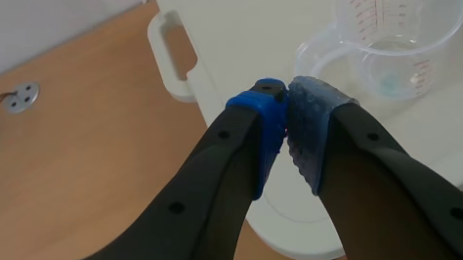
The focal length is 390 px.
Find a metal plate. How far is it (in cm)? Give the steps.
Pixel: (26, 92)
Edge pixels: (8, 110), (36, 82)
Size in pixels = √((36 - 8)² + (110 - 82)²) = 40 px
Physical size ≈ 7.4 cm
Distance from the camera = focal length · physical size / size in pixels = 390 · 7.4 / 40 = 72.2 cm
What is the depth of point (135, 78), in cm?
70.7
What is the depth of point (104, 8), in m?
0.816
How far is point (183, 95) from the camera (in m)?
0.397
